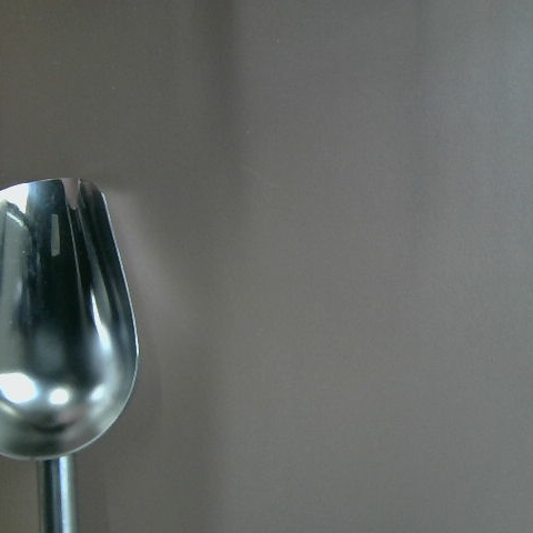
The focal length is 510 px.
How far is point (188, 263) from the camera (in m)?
0.297
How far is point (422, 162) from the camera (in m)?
0.294
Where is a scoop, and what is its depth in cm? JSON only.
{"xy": [43, 360], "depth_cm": 27.0}
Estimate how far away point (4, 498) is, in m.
0.306
